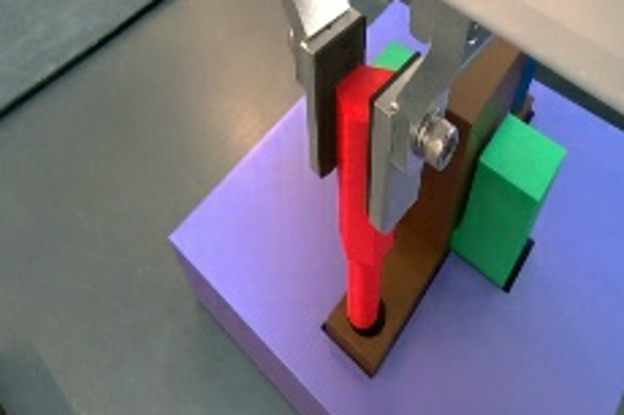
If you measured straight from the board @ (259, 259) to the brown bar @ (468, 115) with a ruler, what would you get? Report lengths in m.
0.126

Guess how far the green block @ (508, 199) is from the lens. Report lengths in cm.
19.3

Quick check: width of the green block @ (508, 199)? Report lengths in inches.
1.2

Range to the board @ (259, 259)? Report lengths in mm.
238

